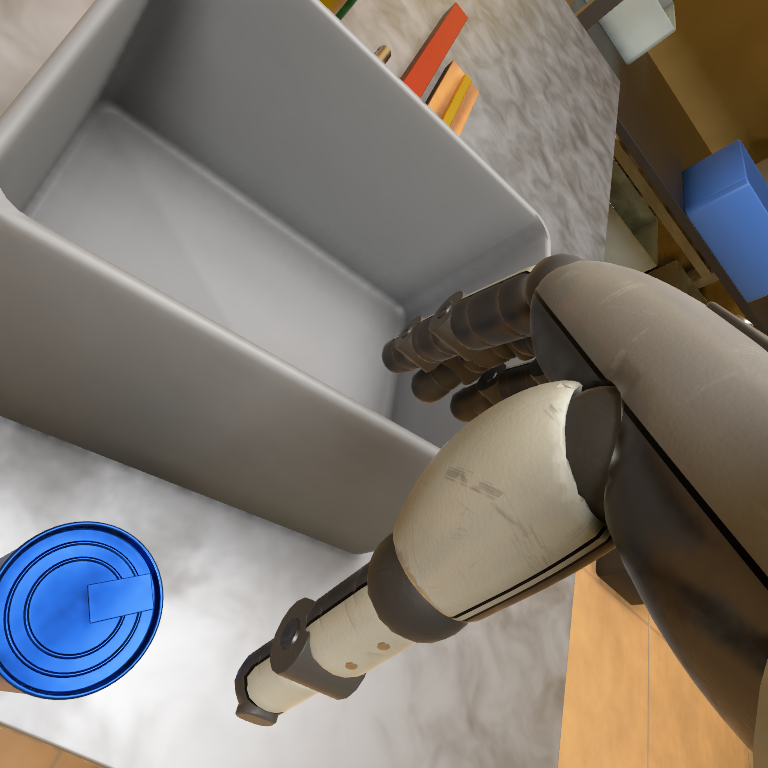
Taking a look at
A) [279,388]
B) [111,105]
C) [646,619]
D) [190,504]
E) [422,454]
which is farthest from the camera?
[646,619]

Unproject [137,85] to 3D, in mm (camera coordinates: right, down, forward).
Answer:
(-178, -216, 427)

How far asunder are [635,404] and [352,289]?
49.8cm

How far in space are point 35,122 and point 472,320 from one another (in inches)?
7.71

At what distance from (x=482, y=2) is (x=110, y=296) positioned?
1.096 meters

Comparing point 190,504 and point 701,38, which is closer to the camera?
point 190,504

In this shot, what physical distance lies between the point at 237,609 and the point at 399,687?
153 millimetres

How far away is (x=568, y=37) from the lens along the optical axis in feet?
4.424

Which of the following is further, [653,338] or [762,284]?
[762,284]

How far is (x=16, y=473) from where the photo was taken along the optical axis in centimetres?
33.2

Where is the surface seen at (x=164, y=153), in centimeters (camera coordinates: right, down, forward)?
(-17.2, -18.0, 46.2)

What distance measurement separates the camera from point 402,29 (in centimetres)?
81.8

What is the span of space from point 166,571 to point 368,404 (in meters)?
0.219

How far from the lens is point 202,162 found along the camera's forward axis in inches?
18.77

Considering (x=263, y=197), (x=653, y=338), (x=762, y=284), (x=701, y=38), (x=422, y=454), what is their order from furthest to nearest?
(x=701, y=38) > (x=762, y=284) > (x=263, y=197) > (x=422, y=454) > (x=653, y=338)

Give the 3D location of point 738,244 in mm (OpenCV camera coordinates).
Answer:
(1222, -481, 2033)

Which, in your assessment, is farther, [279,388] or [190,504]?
[190,504]

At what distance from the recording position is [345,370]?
1.690 feet

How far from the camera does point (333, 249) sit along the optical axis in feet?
1.768

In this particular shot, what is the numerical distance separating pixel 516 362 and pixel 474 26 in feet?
2.672

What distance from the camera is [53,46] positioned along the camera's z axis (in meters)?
0.438

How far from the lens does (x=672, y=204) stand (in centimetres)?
199.9

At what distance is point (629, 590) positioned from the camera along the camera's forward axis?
2165mm
